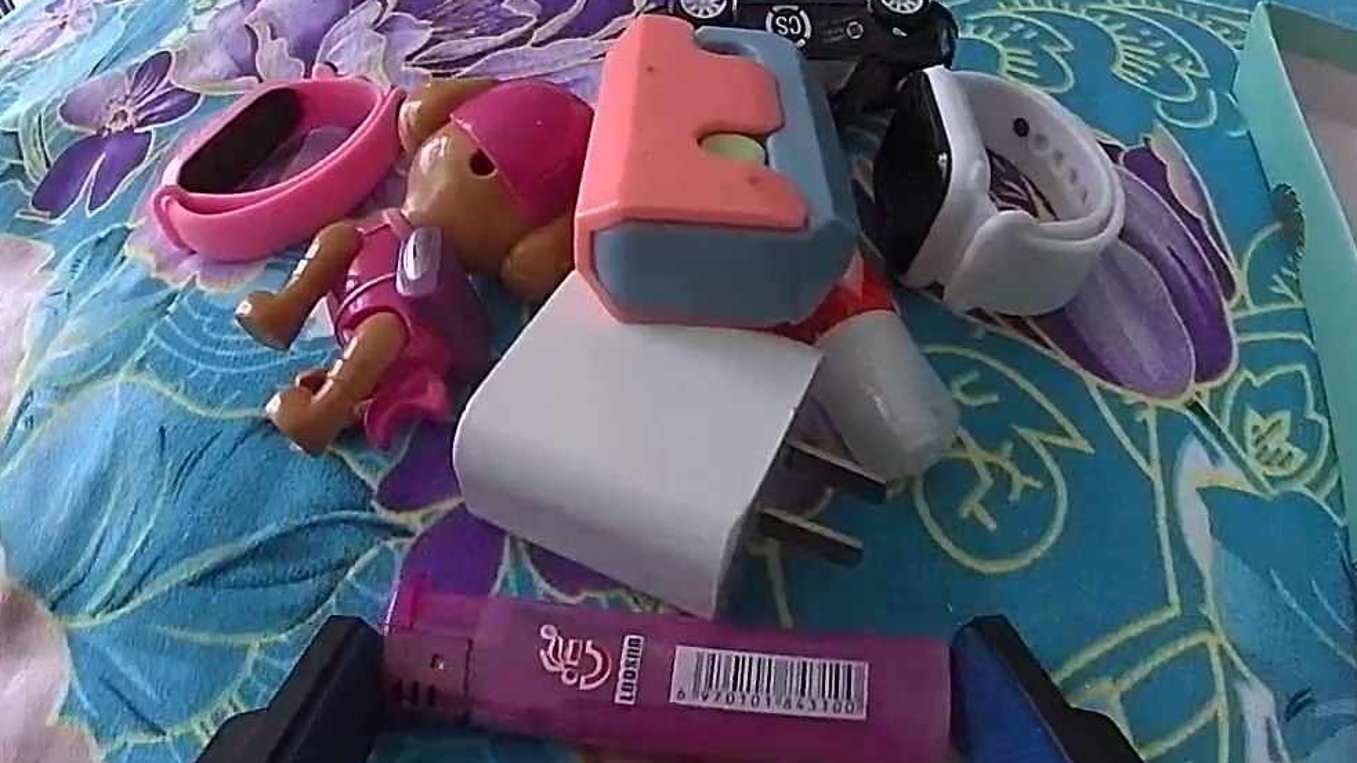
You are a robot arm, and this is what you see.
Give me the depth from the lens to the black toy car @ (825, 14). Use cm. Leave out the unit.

16.7

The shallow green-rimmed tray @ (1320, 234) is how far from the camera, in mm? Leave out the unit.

130

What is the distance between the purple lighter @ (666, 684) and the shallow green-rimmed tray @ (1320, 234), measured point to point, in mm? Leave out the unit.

151

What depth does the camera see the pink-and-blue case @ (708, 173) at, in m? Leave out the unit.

0.117

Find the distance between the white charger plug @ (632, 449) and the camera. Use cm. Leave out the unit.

11.2

